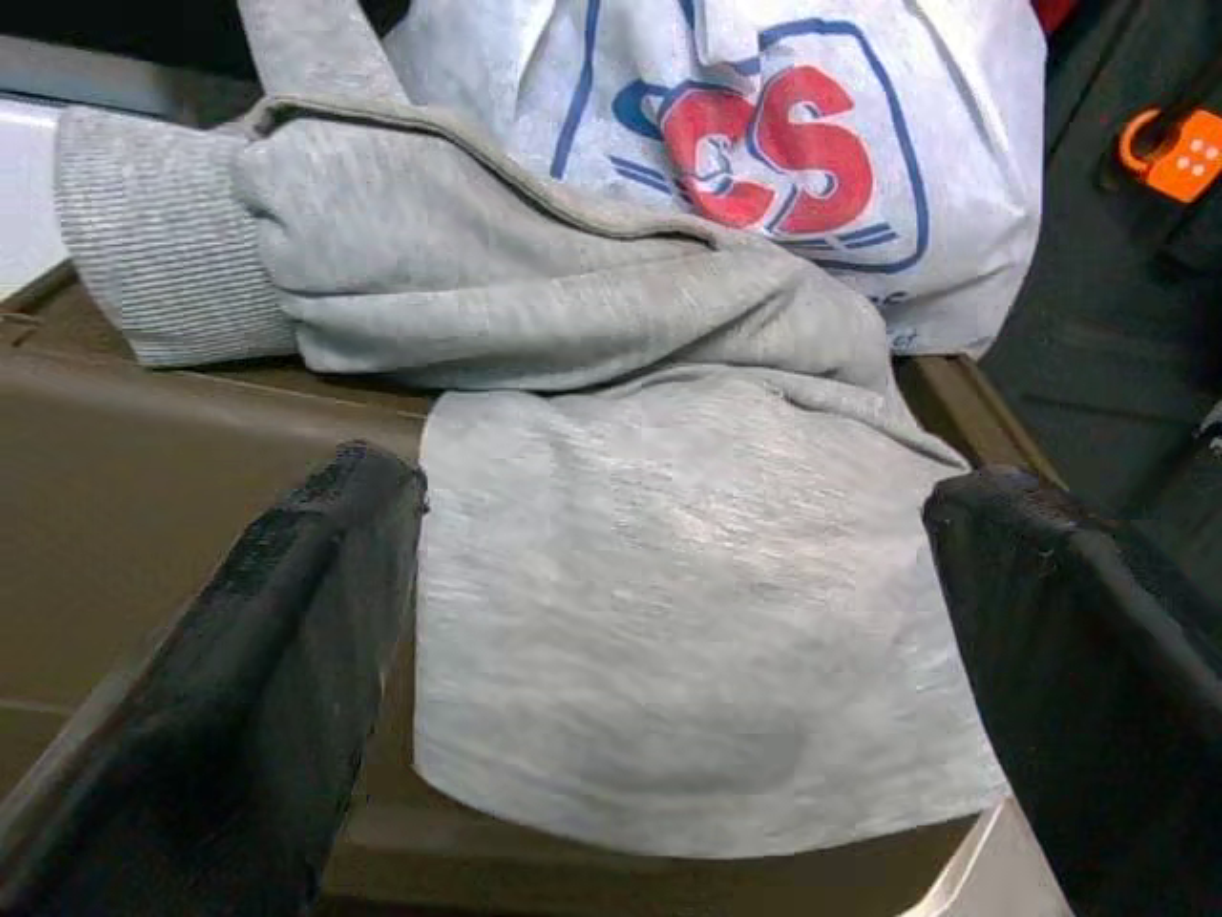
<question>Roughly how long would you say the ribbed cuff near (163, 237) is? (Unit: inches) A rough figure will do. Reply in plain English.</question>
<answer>The span of the ribbed cuff near (163, 237) along its longest direction is 3 inches.</answer>
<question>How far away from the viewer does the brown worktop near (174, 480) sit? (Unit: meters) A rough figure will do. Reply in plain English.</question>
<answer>The brown worktop near (174, 480) sits 0.23 meters from the camera.</answer>
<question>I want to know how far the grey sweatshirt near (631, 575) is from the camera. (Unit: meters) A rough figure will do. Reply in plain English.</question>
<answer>The grey sweatshirt near (631, 575) has a depth from the camera of 0.22 meters.</answer>
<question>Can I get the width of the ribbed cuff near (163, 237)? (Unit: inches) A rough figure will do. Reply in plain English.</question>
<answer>From the image, the width of the ribbed cuff near (163, 237) is estimated at 2 inches.</answer>
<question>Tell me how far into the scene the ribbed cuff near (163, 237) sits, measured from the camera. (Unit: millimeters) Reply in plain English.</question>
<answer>From where the picture was taken, the ribbed cuff near (163, 237) is about 203 millimeters away.</answer>
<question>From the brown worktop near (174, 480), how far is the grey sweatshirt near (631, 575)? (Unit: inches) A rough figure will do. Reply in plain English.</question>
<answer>The estimated distance from the grey sweatshirt near (631, 575) to the brown worktop near (174, 480) is 5 inches.</answer>
